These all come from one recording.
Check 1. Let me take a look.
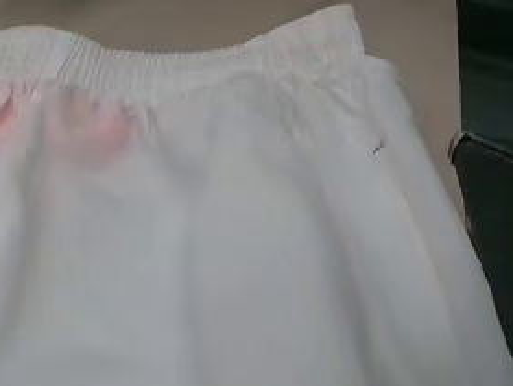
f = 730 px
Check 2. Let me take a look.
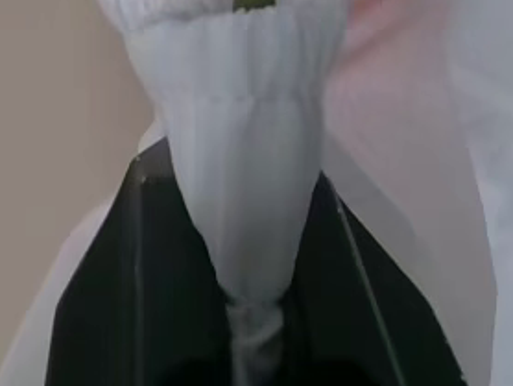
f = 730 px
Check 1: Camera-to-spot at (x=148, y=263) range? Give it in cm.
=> 25.3
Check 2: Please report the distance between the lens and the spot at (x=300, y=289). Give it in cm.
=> 6.5
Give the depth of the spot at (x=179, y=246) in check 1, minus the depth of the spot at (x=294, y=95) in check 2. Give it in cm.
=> 19.6
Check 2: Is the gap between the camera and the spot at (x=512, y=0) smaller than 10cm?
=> No
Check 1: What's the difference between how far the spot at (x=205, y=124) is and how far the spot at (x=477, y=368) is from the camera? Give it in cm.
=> 6.0
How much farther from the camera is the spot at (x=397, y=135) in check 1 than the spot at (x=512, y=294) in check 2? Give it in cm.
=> 8.7
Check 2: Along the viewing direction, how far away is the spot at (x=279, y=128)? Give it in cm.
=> 6.2
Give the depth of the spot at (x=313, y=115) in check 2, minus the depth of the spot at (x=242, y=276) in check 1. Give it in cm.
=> -17.7
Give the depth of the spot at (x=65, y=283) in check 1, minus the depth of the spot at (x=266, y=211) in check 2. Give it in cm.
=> 18.1
